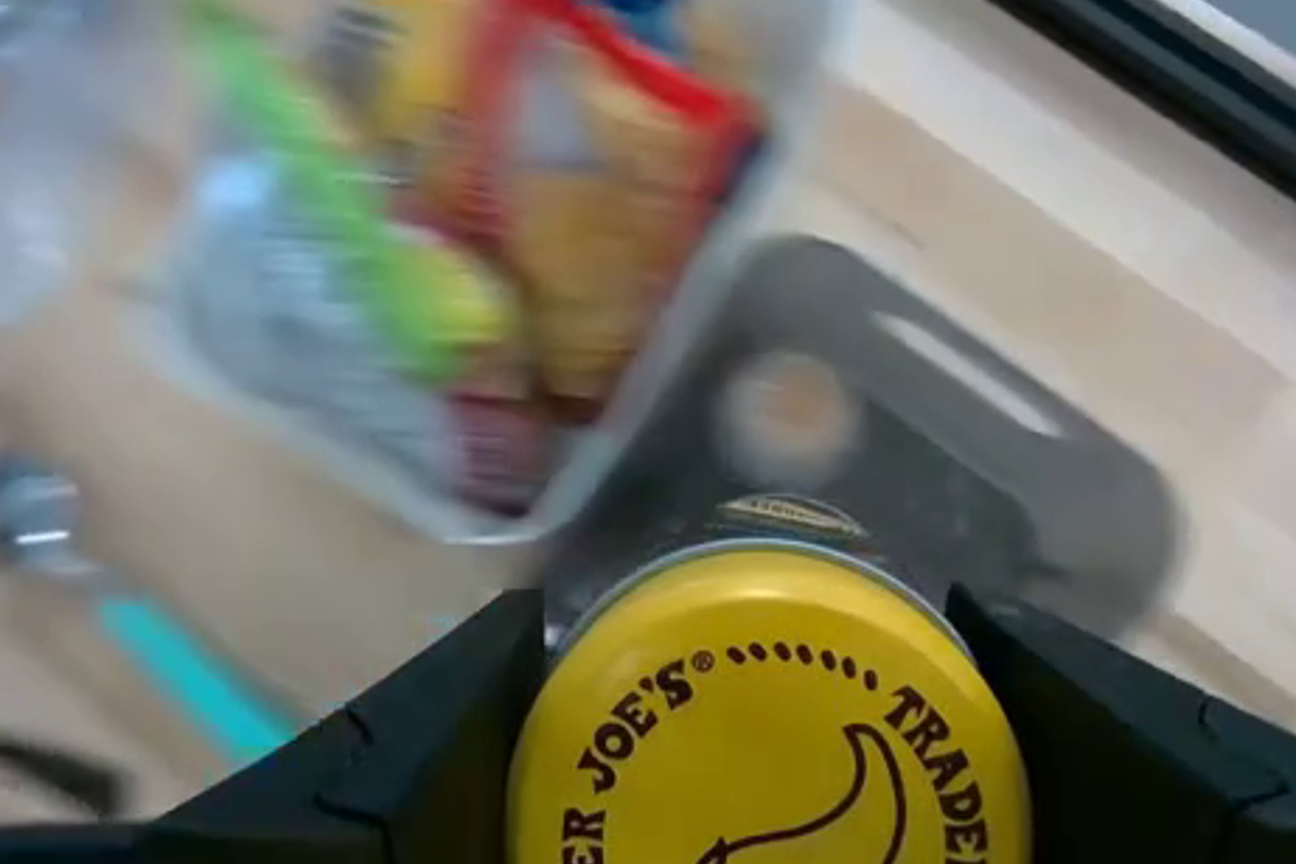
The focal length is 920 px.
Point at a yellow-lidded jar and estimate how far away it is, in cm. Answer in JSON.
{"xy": [764, 778], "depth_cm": 7.8}
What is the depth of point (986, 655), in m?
0.092
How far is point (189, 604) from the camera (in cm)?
33.3
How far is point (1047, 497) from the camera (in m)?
0.299
